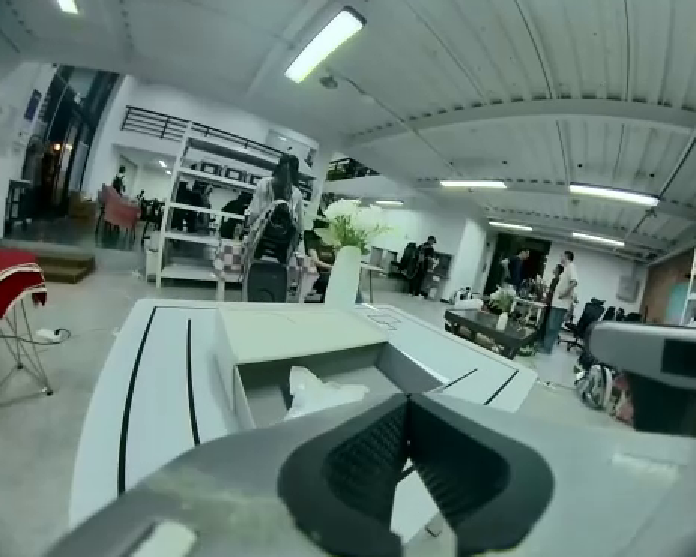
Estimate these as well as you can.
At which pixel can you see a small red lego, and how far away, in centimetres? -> I don't see any small red lego in this image.
Depth of the spot at 296,230 from the viewer? Use centimetres. Answer in a sentence. -> The spot at 296,230 appears at a camera distance of 169.0 centimetres.
What's the depth to the spot at 603,267? Use centimetres. Answer in a sentence. -> The spot at 603,267 is at a depth of 286.9 centimetres.
Where in the image do you see any box, and how far from the camera (in centimetres)? -> 366,353, 36.1 centimetres
